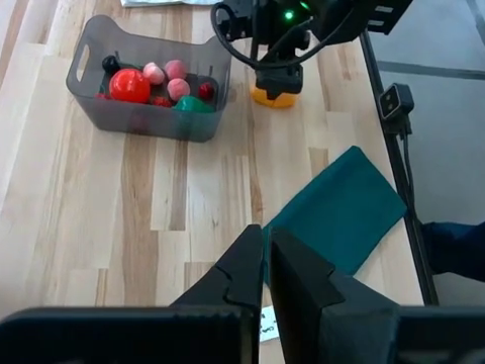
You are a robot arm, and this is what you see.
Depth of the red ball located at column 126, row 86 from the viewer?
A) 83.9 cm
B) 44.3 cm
B)
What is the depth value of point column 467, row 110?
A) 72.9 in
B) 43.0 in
A)
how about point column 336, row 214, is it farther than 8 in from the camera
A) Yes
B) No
A)
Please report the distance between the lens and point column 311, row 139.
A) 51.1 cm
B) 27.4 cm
A)
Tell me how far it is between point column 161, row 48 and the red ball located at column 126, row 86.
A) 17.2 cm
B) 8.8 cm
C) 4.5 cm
B)
